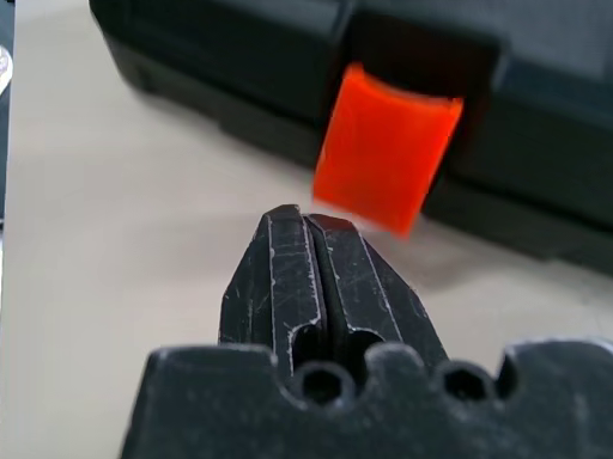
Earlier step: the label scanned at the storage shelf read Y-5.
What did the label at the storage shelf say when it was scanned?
The shelf label read Y-5.
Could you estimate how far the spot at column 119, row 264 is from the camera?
14 cm
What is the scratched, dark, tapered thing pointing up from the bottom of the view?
It is the gripper, with its two fingers closed together.
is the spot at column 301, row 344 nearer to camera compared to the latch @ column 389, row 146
Yes
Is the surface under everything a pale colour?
Yes, it is.
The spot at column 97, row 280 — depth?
14 cm
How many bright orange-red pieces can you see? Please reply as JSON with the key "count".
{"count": 1}
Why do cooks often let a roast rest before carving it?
Resting helps the meat hold on to its juices when it is cut.
